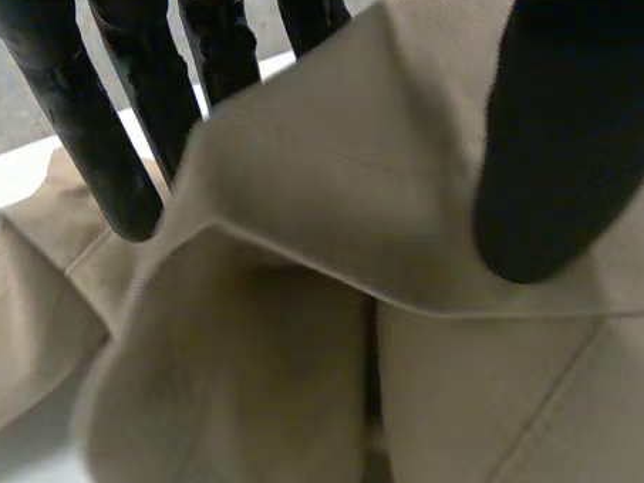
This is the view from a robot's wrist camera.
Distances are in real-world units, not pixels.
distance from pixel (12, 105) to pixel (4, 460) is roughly 0.53 m
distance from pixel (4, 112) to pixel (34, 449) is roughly 0.54 m
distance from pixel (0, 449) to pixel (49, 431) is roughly 0.02 m
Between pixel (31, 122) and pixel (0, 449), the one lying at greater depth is pixel (31, 122).
